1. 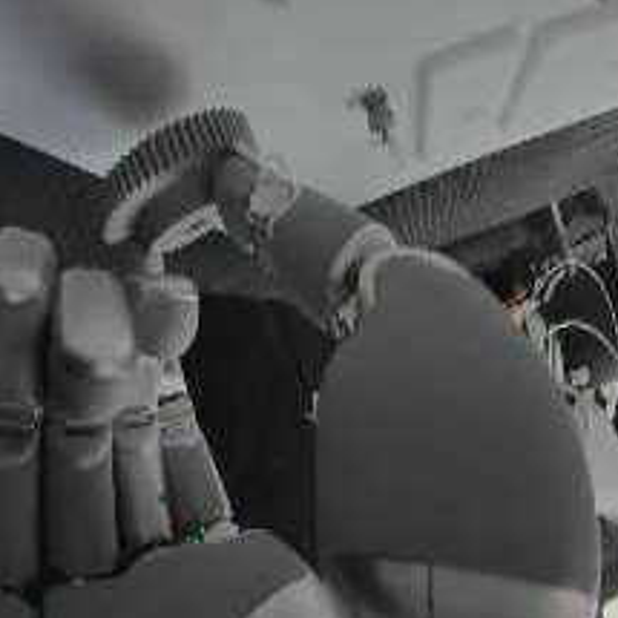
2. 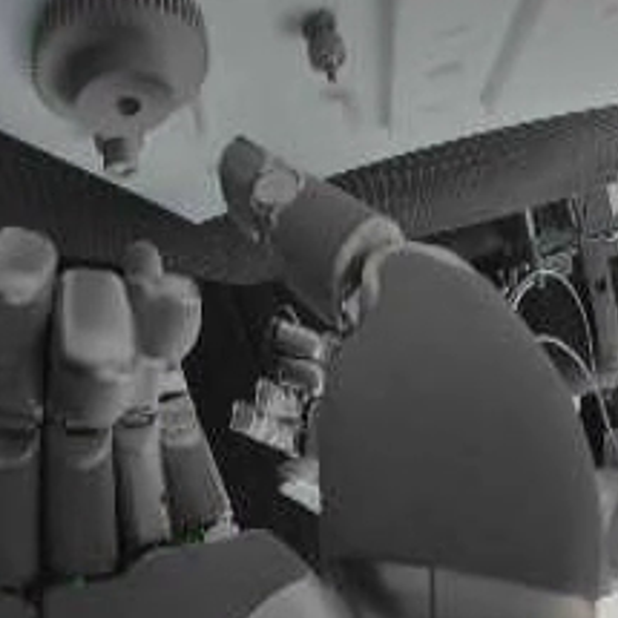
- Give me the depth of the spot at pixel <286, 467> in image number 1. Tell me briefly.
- It's about 120.2 centimetres away.
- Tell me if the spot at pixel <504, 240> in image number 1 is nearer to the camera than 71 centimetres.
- No.
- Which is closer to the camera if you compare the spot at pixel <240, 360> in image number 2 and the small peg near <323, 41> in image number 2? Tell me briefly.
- That would be the small peg near <323, 41> in image number 2.
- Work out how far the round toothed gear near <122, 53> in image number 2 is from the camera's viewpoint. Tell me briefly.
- Looks like 9.3 centimetres.
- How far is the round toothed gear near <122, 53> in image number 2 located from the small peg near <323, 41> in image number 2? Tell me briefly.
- 7.1 centimetres or so.
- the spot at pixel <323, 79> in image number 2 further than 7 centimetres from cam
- Yes.
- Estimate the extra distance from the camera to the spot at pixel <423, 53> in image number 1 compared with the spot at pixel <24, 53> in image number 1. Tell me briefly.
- 7.5 centimetres, approximately.
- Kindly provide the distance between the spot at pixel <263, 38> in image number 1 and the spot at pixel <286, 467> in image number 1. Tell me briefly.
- Looks like 117.9 centimetres.
